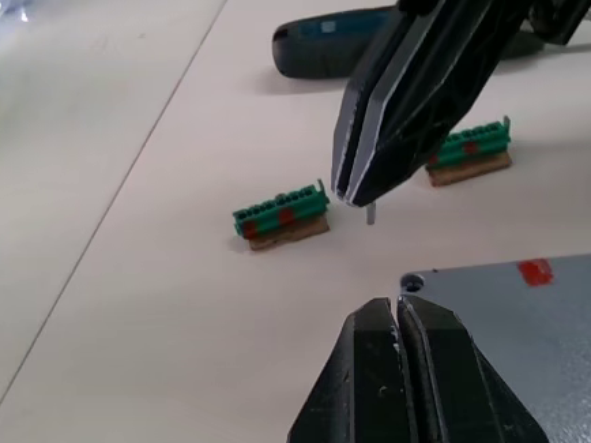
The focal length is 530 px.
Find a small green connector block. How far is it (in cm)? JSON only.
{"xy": [292, 217], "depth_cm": 27.2}
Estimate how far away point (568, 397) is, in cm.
14.7
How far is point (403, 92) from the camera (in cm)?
14.2
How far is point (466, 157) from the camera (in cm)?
28.0
